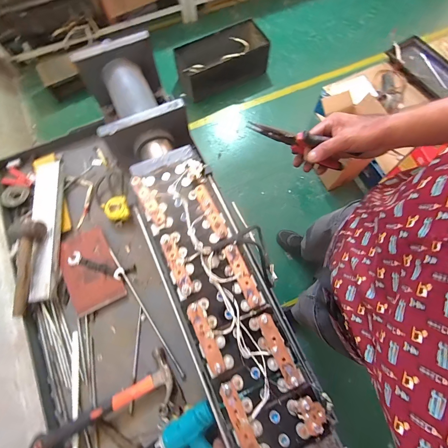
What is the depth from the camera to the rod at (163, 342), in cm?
71.6
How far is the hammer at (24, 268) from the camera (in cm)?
70.9
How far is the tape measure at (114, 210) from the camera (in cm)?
79.7
